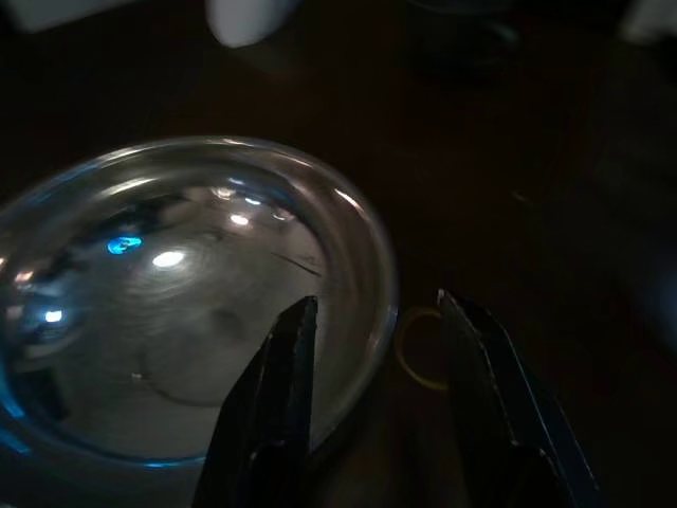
Next, the distance between pixel (x=138, y=150) and pixel (x=392, y=303). (in cm) Format: JSON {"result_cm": 15.2}
Tell me how far it is between pixel (x=165, y=399) and pixel (x=275, y=212). (in cm) Format: JSON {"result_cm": 10.0}
i need the depth for pixel (x=165, y=399)
(in cm) Format: JSON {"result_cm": 15.5}
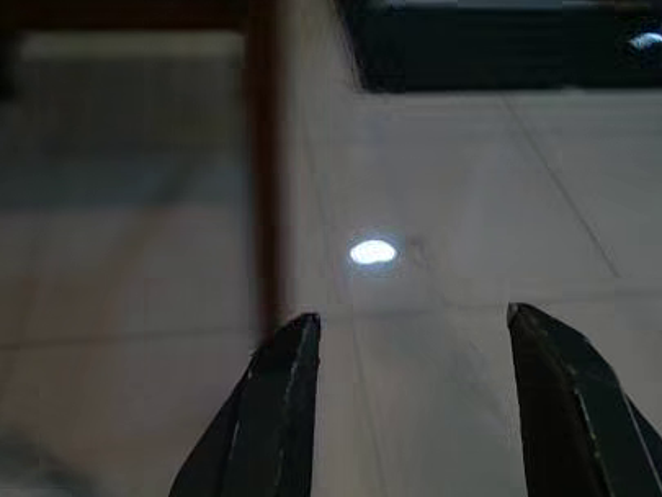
Next, the distance between pixel (x=384, y=437) and pixel (x=626, y=455). (in cm) Format: JSON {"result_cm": 93.3}
Tell me how far it is between pixel (x=270, y=149) and pixel (x=247, y=460). (in cm) Format: JSON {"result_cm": 65.2}
i need the depth for pixel (x=613, y=386)
(in cm) Format: JSON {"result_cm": 8.2}
